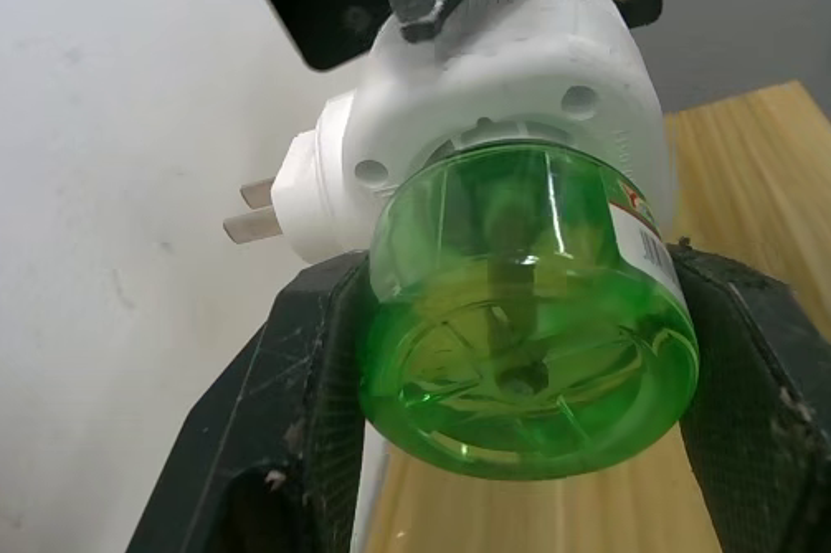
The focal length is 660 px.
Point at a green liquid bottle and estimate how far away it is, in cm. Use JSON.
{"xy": [529, 349], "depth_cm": 7.9}
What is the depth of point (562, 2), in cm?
9.9
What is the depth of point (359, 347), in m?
0.08
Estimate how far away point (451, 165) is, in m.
0.09
